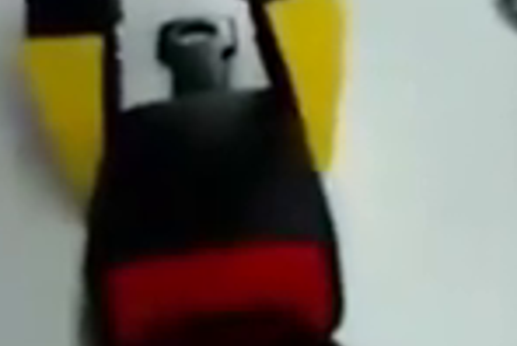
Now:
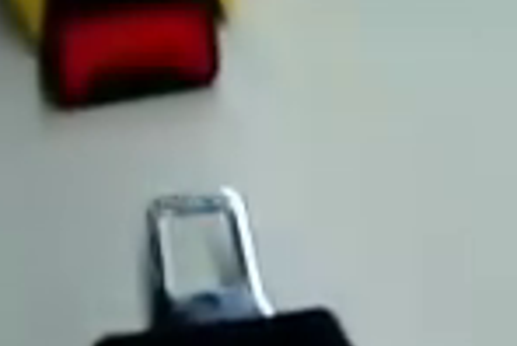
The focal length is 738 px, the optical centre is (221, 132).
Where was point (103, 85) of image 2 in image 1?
out of view
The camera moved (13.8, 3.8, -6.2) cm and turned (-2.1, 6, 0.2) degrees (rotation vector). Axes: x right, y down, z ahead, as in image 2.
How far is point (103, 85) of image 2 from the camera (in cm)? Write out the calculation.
Same point in image 1: out of view, so can't triangulate
Depth by eye ~ 21.4 cm
